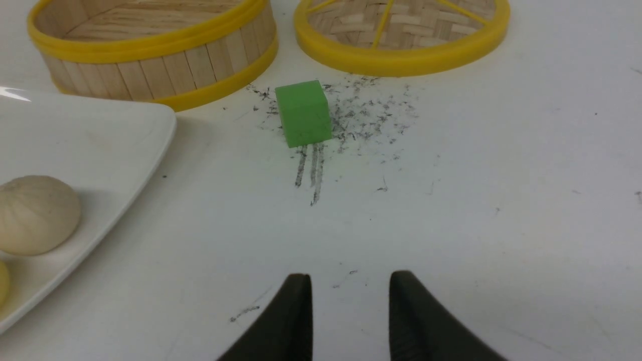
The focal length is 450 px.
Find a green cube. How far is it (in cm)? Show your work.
Location: (302, 101)
Edges: (298, 83), (310, 143)
Apparent span = sqrt((310 - 298)^2 + (143 - 83)^2) = 61 px
Actual span ≈ 4.7 cm
Distance from the camera = focal length * actual span / apparent span = 450 * 4.7 / 61 = 34.7 cm
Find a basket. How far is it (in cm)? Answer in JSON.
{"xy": [172, 53], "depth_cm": 36.6}
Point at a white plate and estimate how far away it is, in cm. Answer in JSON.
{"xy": [92, 142], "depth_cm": 36.7}
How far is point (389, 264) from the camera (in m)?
0.262
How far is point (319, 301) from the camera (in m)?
0.249
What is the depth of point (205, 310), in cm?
25.1
